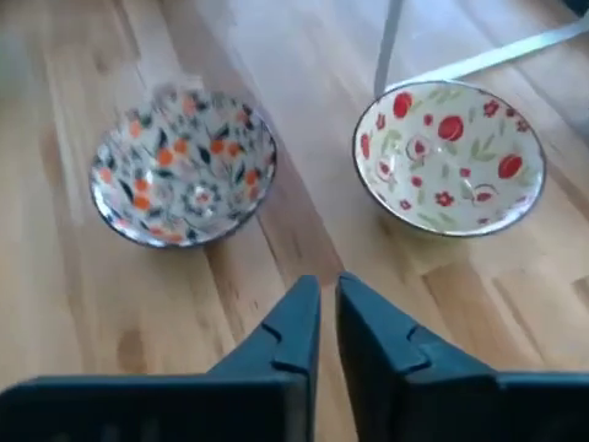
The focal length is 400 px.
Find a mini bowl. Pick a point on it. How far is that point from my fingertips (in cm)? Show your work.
Where the fingertips would meet: at (330, 289), depth: about 10.9 cm
Mini bowl: at (184, 160), depth: about 30.9 cm
Forward = object depth - fingertip depth = 30.9 - 10.9 = 20.0 cm
Right of the fingertips: about -9.4 cm
Down from the fingertips: about -6.6 cm
Distance = sqrt(forward^2 + right^2 + down^2) = sqrt(20.0^2 + (-9.4)^2 + (-6.6)^2) = 23.1 cm
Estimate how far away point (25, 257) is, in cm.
29.4
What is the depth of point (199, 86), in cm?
36.5
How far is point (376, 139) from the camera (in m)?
0.290
